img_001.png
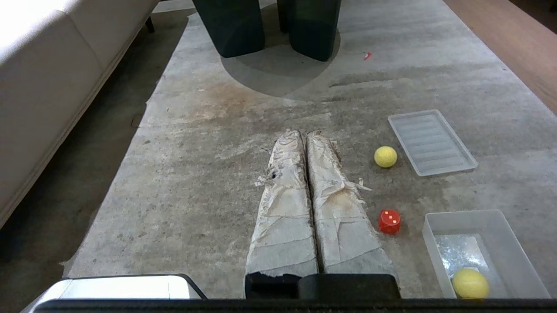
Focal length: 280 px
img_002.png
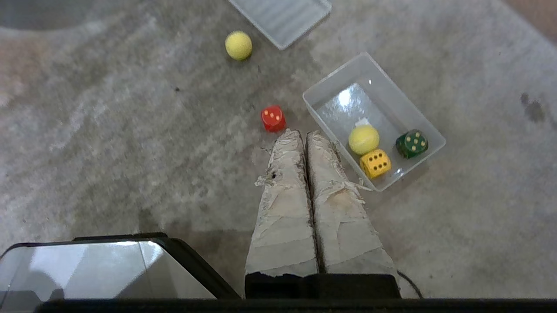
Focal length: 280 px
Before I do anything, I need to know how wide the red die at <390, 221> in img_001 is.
~5 cm
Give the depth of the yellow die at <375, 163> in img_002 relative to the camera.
~58 cm
